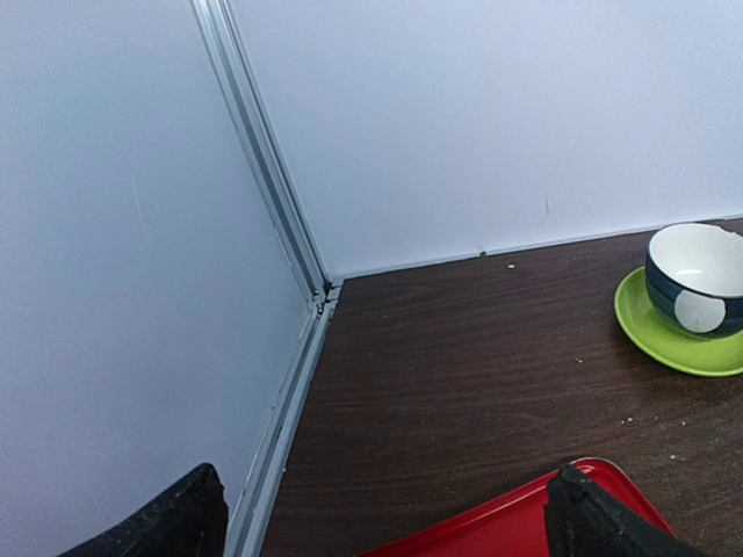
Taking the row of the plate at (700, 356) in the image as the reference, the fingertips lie below it.
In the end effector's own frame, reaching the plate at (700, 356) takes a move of 24.7 cm right, 5.6 cm down and 12.9 cm forward.
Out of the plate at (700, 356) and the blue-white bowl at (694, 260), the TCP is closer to the plate.
